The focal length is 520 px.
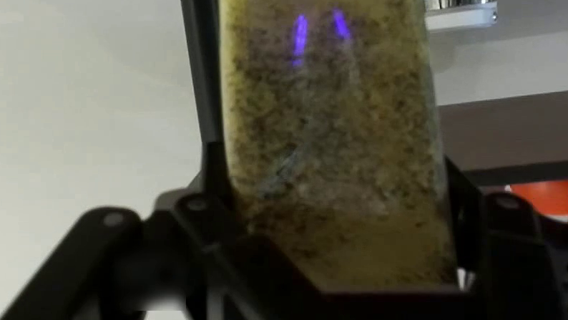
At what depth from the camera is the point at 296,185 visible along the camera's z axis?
13.6 centimetres

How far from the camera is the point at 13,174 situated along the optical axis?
0.761 m

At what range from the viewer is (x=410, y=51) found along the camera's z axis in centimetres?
14.1

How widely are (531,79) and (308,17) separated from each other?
2.215 ft

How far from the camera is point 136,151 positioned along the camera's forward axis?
757 mm

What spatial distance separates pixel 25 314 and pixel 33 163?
752mm

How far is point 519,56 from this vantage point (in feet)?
2.373

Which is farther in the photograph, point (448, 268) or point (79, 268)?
point (448, 268)

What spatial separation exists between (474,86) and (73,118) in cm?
56.5

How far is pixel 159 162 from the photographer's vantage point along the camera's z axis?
2.499 ft

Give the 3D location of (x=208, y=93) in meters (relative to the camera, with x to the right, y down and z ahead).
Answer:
(-0.050, -0.044, 0.342)

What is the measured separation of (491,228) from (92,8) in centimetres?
70.3

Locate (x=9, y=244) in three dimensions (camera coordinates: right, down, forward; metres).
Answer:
(-0.427, 0.132, 0.788)

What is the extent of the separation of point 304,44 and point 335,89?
0.58 inches

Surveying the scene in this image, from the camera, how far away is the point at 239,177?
5.29 inches

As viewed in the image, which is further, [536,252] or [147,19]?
[147,19]

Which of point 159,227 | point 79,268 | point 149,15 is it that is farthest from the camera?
point 149,15

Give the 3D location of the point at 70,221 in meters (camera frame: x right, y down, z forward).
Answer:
(-0.327, 0.095, 0.781)

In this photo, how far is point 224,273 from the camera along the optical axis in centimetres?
9.4

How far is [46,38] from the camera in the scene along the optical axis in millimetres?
713

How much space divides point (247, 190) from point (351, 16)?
5.4cm

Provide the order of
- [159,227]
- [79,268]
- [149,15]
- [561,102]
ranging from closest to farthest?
[79,268]
[159,227]
[561,102]
[149,15]

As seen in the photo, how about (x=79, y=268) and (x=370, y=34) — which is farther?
(x=370, y=34)
